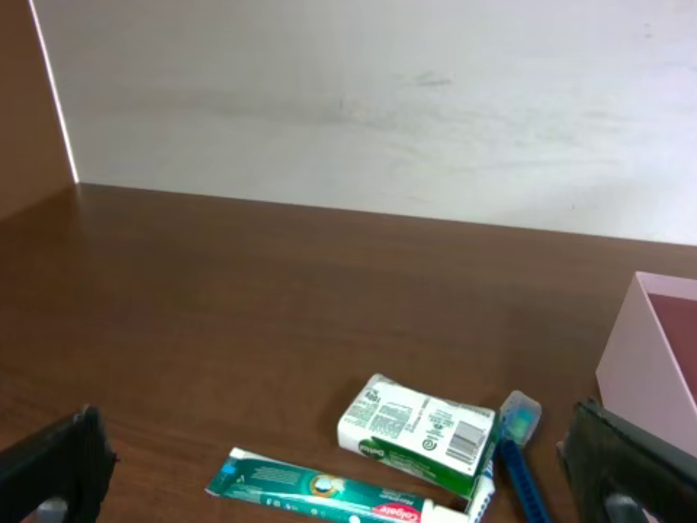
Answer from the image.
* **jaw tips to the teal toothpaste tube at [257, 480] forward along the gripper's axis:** 11.6cm
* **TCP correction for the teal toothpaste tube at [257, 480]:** left 4.7cm, down 15.8cm
